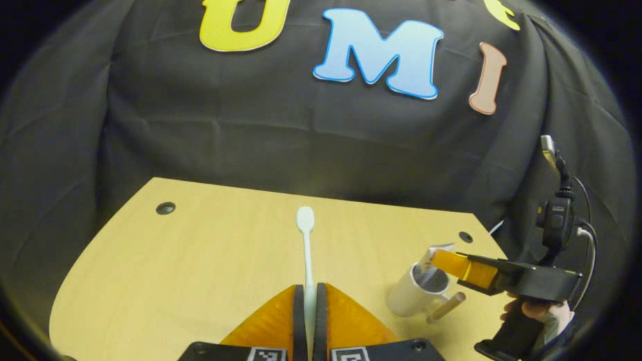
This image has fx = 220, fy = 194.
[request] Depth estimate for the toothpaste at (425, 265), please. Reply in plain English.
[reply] The toothpaste at (425, 265) sits about 308 millimetres away.
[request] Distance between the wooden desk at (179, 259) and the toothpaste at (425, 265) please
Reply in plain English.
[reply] I get 494 millimetres.
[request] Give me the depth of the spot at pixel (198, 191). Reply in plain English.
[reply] It's 633 millimetres away.
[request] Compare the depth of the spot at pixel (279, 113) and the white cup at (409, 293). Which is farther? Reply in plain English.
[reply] Looks like the spot at pixel (279, 113).
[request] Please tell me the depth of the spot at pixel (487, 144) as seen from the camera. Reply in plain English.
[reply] Looks like 743 millimetres.
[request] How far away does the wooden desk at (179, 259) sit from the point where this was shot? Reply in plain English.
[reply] It's 383 millimetres away.
